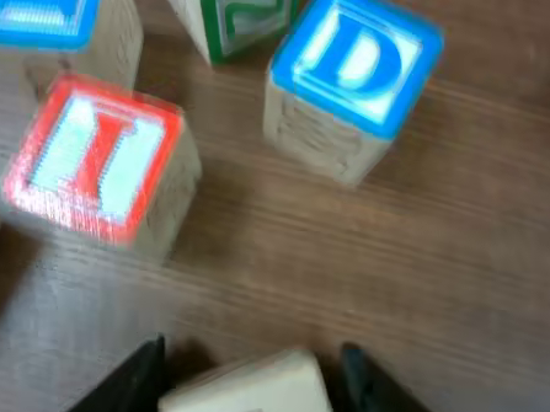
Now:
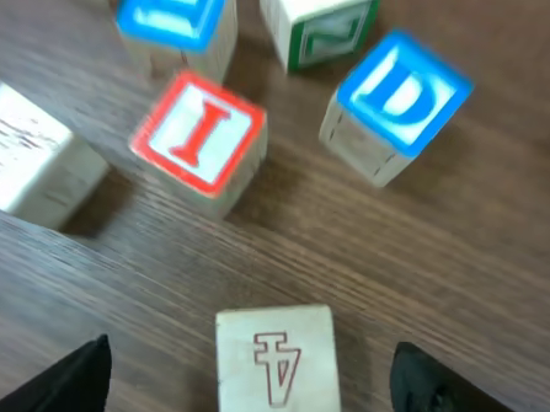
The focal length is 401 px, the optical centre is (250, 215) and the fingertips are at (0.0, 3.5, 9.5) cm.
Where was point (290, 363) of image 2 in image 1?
out of view
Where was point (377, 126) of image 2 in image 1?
[334, 106]
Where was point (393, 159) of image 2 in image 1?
[363, 146]
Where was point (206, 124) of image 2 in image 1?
[103, 144]
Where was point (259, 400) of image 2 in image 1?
out of view
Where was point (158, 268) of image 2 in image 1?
[87, 347]
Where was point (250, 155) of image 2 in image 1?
[174, 175]
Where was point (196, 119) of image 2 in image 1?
[88, 139]
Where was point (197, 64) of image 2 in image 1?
[82, 66]
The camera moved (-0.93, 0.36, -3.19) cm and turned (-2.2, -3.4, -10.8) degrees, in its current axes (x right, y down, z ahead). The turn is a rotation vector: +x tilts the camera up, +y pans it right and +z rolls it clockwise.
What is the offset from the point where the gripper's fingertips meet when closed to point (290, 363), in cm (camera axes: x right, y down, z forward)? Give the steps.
In image 1: out of view, so can't triangulate
Depth by eye: about 9.4 cm
Right of the camera = (x - centre x) * depth / focal length = (290 - 250) * 9.4 / 401 = 0.9 cm
Down from the camera = (y - centre y) * depth / focal length = (363 - 215) * 9.4 / 401 = 3.5 cm
From the fingertips = (right, down, depth) - fingertips = (0.9, 3.5, 9.4) - (0.0, 3.5, 9.5) = (0.9, 0.0, -0.1) cm
Between the fingers? yes
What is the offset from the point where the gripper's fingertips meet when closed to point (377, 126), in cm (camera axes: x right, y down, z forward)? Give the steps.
In image 1: (334, 106)
Lens distortion: small
Corrected for the turn = (334, 106) rotated by (2.2, 3.4, 10.8) degrees = (381, 108)
Disparity in y = 108 - 126 = -18 px
Pixels from centre = 108 - 215 = -107 px
Depth = (focal length * move down - pixels from centre * move ahead) / disparity = (401 * 0.36 - (-107) * (-3.19)) / (-18) = (144.36 - 341.33) / (-18) = -196.97 / (-18) = 10.9 cm
Right of the camera = (x - centre x) * depth / focal length = (377 - 250) * 10.9 / 401 = 3.5 cm
Down from the camera = (y - centre y) * depth / focal length = (126 - 215) * 10.9 / 401 = -2.4 cm
From the fingertips = (right, down, depth) - fingertips = (3.5, -2.4, 10.9) - (0.0, 3.5, 9.5) = (3.5, -5.9, 1.4) cm
Between the fingers? no
